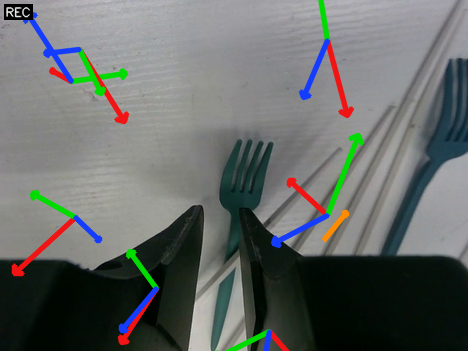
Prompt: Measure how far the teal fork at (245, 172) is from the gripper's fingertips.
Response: 0.025 m

